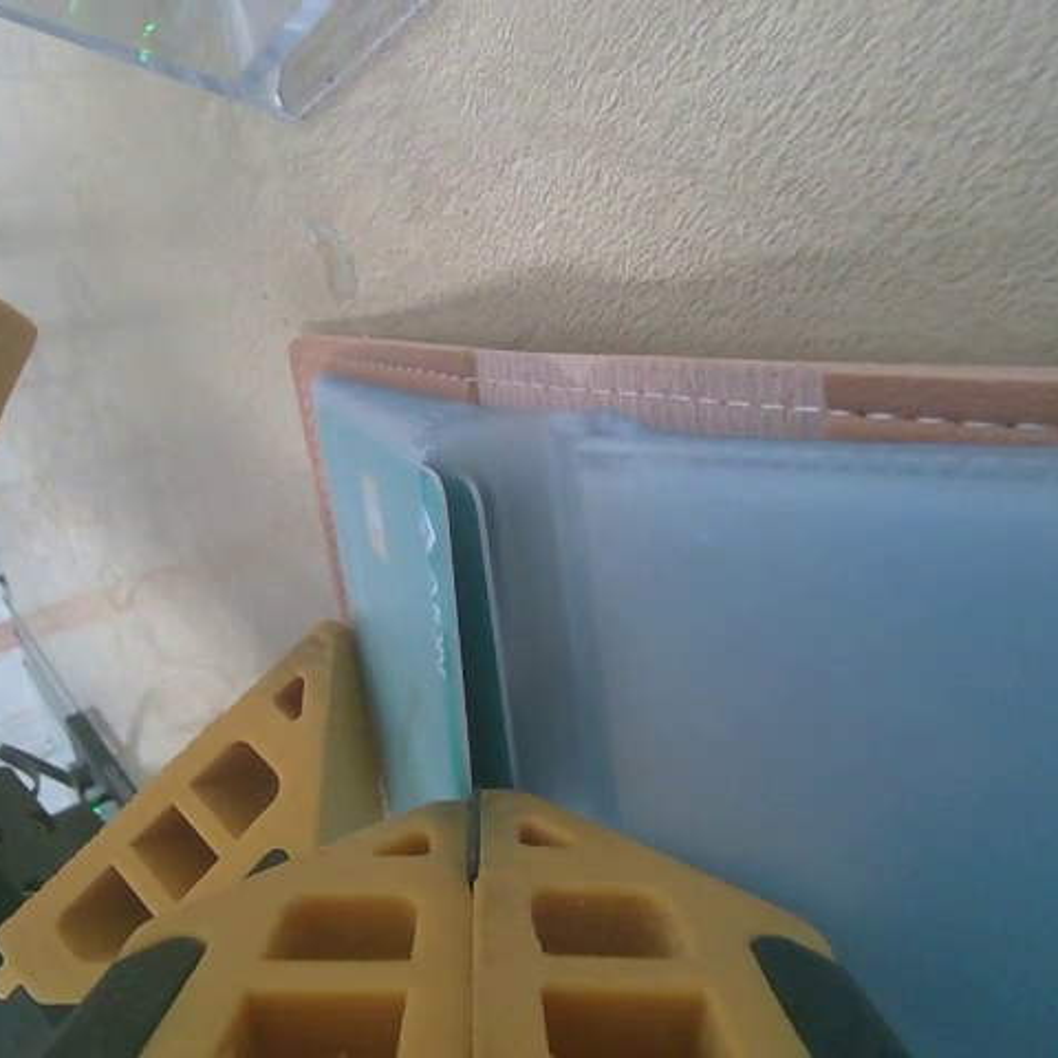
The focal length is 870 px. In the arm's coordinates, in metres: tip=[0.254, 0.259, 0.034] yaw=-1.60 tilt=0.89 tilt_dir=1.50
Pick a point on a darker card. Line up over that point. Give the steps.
Darker card: at (477, 640)
Going straight down, the gripper lands at: (597, 767)
Gap right in the image ≈ -0.016 m
Gap up in the image ≈ 0.013 m
Image right, in the arm's axes = (cos(yaw), sin(yaw)) = (cos(-1.60), sin(-1.60)) = (-0.029, -1.000)
Image up, in the arm's axes = (-sin(yaw), cos(yaw)) = (1.000, -0.029)
Move = gap right × image right + gap up × image up = -0.016 × (-0.029, -1.000) + 0.013 × (1.000, -0.029) = (0.013, 0.016) m
Target = tip + move = (0.254, 0.259) + (0.013, 0.016) = (0.267, 0.275) m
Length of the move = √(0.013² + 0.016²) = 0.021 m
Lined up before the move (within 0.02 m)? 0.021 ≥ 0.02, so no
